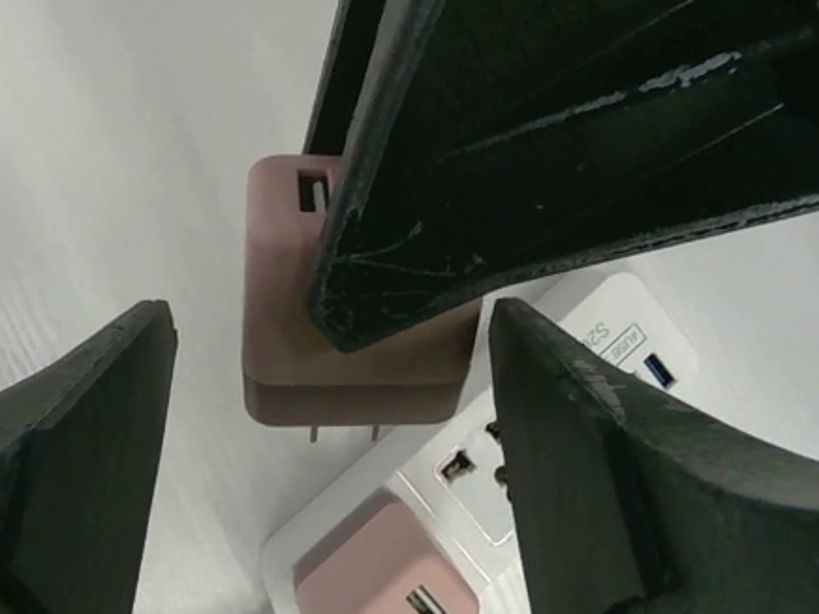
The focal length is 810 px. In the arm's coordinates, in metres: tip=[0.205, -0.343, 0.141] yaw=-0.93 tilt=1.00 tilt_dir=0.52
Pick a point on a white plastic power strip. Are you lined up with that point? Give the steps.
White plastic power strip: at (436, 466)
Where the gripper would land if lowered straight down: (330, 318)
Gap right in the image: about 0.051 m
Gap up in the image: about -0.048 m
Image right, in the arm's axes = (cos(yaw), sin(yaw)) = (cos(-0.93), sin(-0.93)) = (0.598, -0.802)
Image up, in the arm's axes = (-sin(yaw), cos(yaw)) = (0.802, 0.598)
Move = gap right * image right + gap up * image up = 0.051 * (0.598, -0.802) + (-0.048) * (0.802, 0.598) = (-0.008, -0.070) m
Target = tip + move = (0.205, -0.343) + (-0.008, -0.070) = (0.197, -0.413) m
Distance to move = sqrt((-0.008)^2 + (-0.070)^2) = 0.070 m
Lined up (within 0.02 m)? 0.070 >= 0.02, so no
